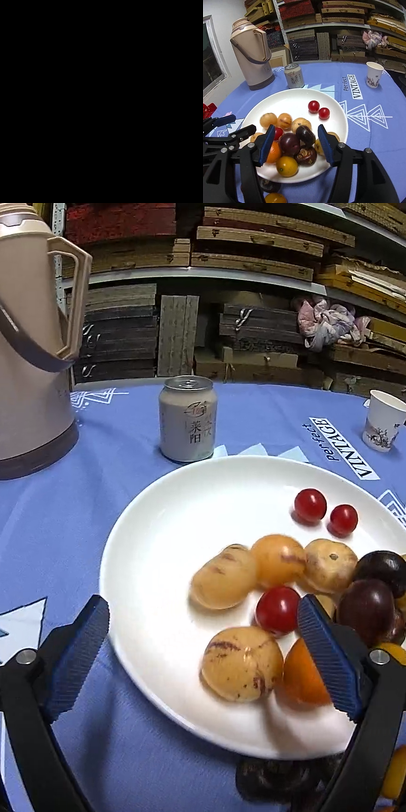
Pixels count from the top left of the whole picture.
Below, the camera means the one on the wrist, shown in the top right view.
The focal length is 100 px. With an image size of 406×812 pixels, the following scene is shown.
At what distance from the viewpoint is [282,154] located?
14.8 cm

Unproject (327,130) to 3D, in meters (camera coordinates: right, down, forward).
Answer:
(0.052, 0.063, 0.204)

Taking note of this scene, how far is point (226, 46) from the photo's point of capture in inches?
33.53

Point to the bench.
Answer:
(391, 140)

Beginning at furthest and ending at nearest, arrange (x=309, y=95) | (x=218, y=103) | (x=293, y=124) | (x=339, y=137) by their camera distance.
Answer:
1. (x=218, y=103)
2. (x=309, y=95)
3. (x=293, y=124)
4. (x=339, y=137)

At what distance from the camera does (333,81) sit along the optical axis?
14.46 inches

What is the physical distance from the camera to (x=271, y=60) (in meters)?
1.285

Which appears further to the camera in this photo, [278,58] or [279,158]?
[278,58]

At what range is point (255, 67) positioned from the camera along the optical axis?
0.374 metres

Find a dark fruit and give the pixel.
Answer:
[269, 186]

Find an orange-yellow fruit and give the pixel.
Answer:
(274, 198)

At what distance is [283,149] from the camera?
13.8 centimetres

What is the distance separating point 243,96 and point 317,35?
3.740ft

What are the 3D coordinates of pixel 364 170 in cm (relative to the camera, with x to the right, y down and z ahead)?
(4.8, 5.3, 4.9)

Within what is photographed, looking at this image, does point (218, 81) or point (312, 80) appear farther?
point (218, 81)

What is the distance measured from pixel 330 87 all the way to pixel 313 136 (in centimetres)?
23.2

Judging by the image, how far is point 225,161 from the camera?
42 mm

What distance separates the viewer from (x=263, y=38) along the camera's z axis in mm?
315

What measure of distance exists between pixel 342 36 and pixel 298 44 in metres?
0.607

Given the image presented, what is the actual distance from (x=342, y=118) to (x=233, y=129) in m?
0.330
